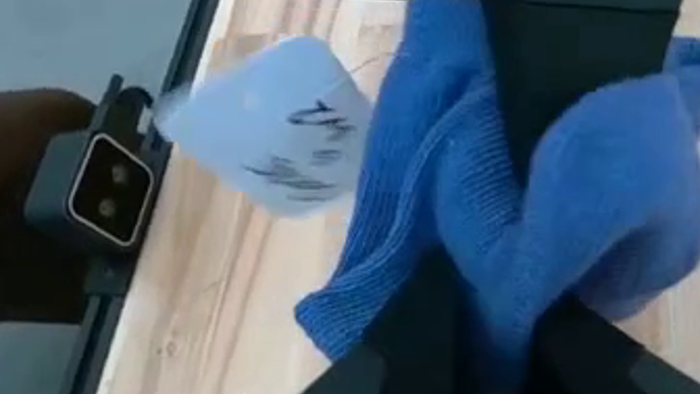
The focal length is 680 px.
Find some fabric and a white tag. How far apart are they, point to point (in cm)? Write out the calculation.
Fabric: at (594, 232), depth ≈ 9.1 cm
White tag: at (309, 111), depth ≈ 13.7 cm
Difference in the image plane ≈ 5.0 cm
Depth difference = 13.7 - 9.1 = 4.6 cm
Distance = sqrt(difference in the image plane^2 + depth difference^2) = sqrt(5.0^2 + 4.6^2) = 6.8 cm
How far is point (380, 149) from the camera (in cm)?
11.3
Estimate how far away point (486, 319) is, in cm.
9.2
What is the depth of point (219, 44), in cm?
39.5
